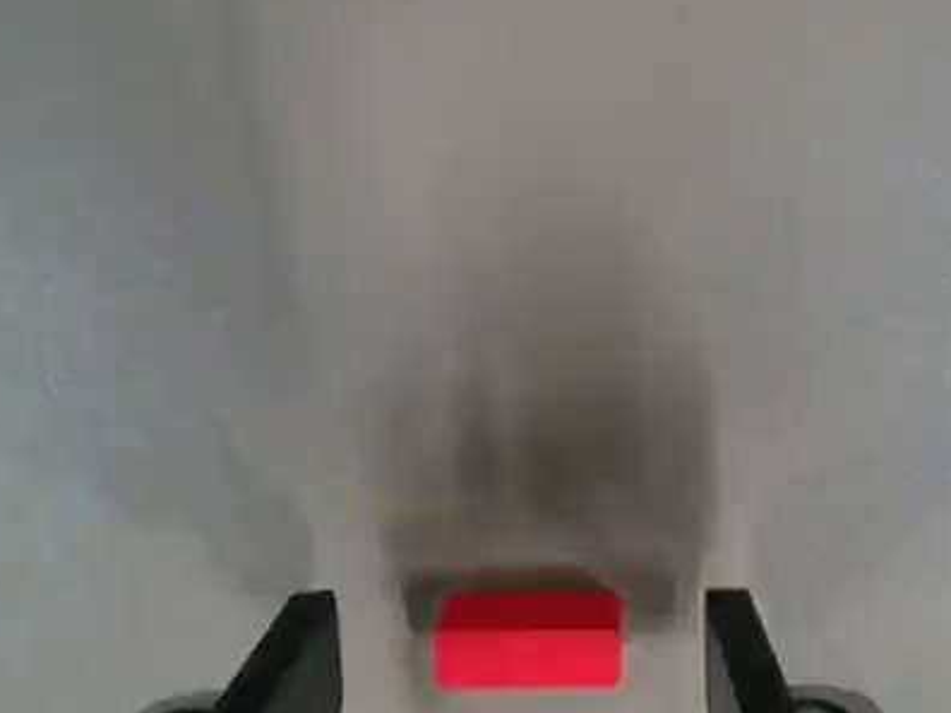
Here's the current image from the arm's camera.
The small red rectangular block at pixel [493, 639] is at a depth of 15.6 centimeters.
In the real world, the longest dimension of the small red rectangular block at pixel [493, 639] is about 3.2 centimeters.
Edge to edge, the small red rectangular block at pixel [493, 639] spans 1.5 centimeters.
